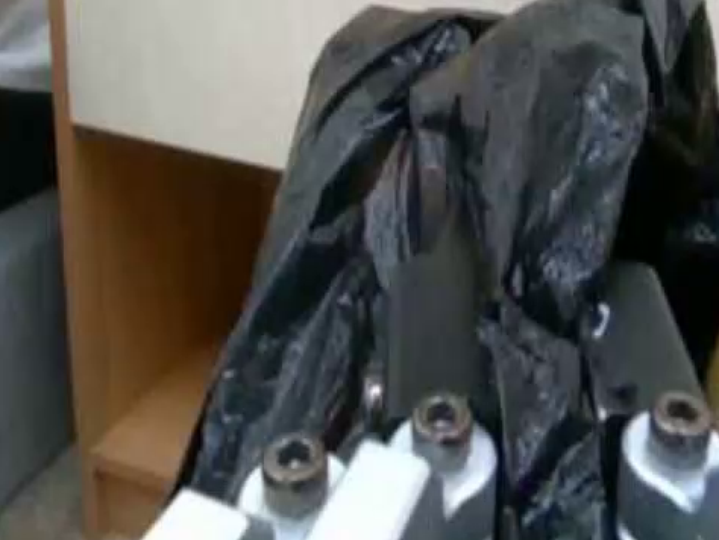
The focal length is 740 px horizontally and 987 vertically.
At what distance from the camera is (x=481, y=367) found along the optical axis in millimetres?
103

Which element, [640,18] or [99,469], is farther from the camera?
[99,469]

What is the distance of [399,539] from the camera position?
0.076 meters

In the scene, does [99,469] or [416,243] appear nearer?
[416,243]

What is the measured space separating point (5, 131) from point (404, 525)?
0.647 metres

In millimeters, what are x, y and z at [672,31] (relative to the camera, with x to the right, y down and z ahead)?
(61, -35, 138)

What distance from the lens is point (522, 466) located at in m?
0.093

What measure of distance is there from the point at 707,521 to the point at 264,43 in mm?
431

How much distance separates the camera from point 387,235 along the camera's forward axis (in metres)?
0.134

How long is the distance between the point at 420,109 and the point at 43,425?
0.628 meters

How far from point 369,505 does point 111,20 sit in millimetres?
486

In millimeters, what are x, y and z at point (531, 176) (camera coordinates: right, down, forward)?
(28, -11, 117)

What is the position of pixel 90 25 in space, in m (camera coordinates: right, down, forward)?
(-0.181, -0.125, 0.521)

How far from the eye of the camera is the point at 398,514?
0.078m

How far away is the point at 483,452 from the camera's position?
3.62 inches

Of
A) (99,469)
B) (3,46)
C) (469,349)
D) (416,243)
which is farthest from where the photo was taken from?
(99,469)

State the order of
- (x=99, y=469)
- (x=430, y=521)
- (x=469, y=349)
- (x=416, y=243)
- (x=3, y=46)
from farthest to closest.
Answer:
(x=99, y=469), (x=3, y=46), (x=416, y=243), (x=469, y=349), (x=430, y=521)

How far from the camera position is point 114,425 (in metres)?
0.656

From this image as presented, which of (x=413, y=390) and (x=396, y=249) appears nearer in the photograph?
(x=413, y=390)

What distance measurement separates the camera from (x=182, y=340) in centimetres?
73.5

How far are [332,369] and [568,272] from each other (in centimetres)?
4.2

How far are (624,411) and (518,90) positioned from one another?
51 mm

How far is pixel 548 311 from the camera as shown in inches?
4.22
